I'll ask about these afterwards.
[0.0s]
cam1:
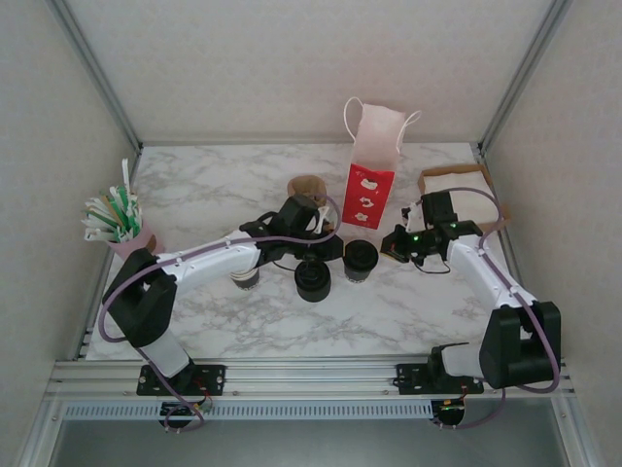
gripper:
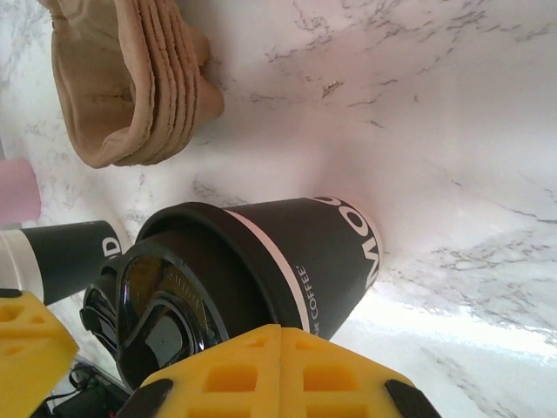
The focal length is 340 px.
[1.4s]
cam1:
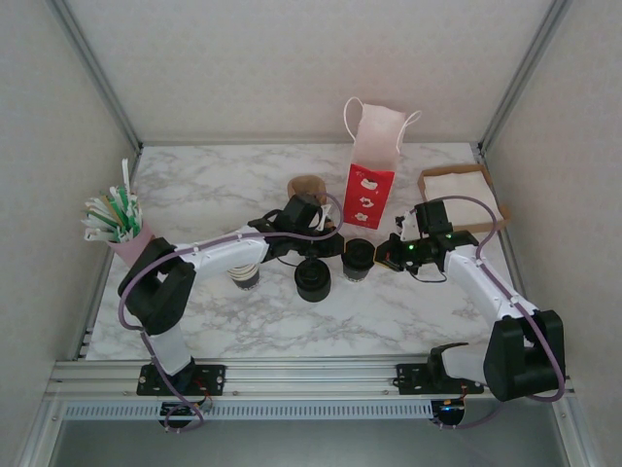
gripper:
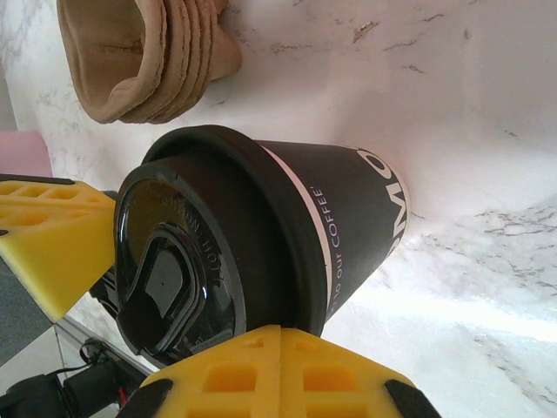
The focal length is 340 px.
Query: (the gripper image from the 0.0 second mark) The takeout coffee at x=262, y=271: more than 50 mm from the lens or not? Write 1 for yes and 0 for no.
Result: 1
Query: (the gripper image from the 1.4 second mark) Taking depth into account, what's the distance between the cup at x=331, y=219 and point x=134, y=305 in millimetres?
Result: 76 mm
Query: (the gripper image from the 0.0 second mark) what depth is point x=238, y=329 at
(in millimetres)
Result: Estimated at 98 mm.
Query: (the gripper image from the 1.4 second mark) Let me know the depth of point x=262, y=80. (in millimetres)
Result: Close to 221 mm.
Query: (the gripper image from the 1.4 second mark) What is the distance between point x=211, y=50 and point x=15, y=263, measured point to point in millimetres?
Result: Somewhere around 137 mm.
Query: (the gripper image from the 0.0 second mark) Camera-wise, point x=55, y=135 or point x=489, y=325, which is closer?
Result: Point x=489, y=325 is closer to the camera.
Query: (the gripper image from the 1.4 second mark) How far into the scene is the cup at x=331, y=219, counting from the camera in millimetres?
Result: 102 mm, roughly.
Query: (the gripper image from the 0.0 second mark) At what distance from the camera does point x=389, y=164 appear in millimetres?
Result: Estimated at 183 mm.
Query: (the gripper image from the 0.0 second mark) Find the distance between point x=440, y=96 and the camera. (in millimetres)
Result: I'd estimate 161 mm.
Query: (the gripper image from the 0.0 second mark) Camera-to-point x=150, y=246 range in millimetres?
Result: It's about 114 mm away.
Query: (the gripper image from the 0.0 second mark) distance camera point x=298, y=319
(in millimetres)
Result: 106 mm, roughly.
